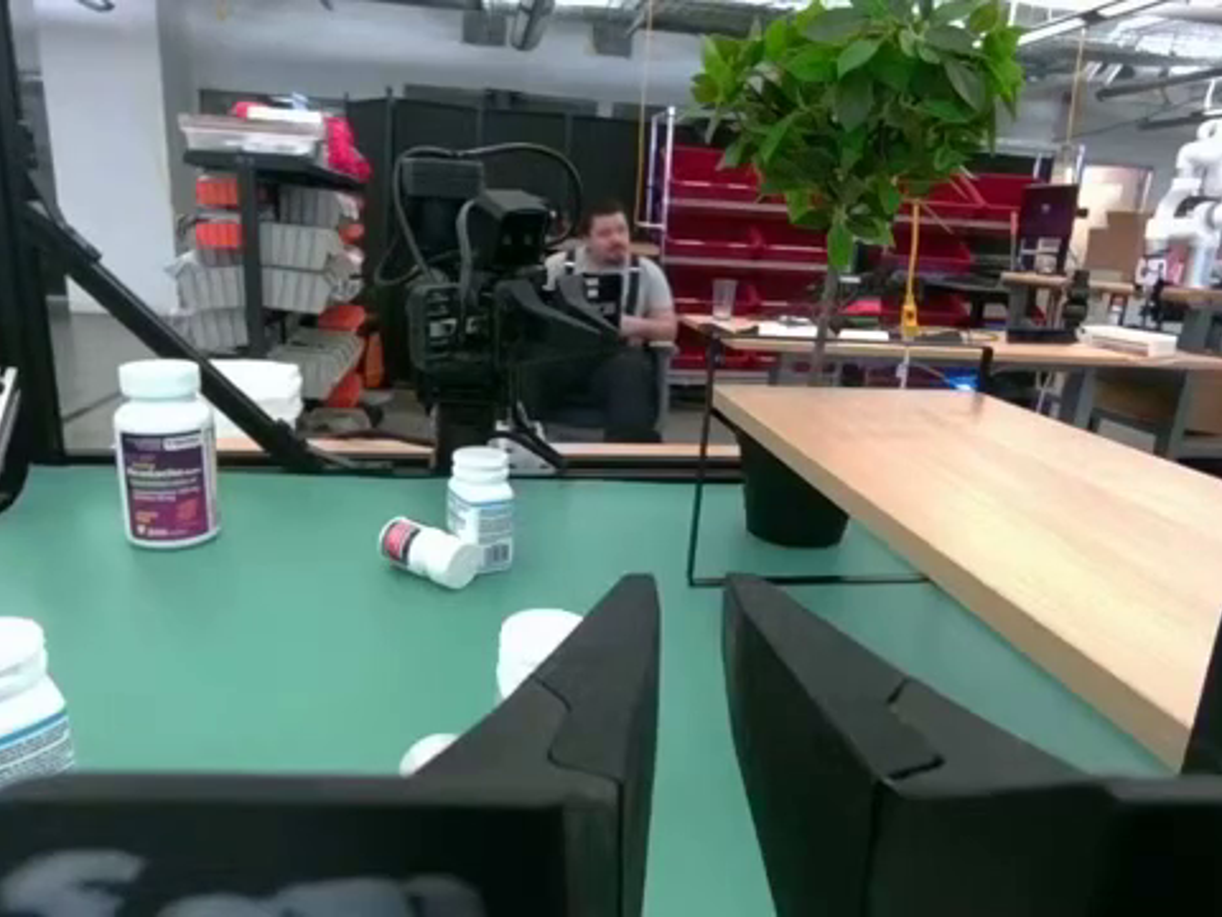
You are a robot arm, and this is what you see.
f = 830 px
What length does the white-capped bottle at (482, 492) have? Approx. 3.4in
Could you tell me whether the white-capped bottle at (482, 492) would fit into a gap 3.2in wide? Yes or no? Yes
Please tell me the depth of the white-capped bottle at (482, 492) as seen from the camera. Approx. 22.4in
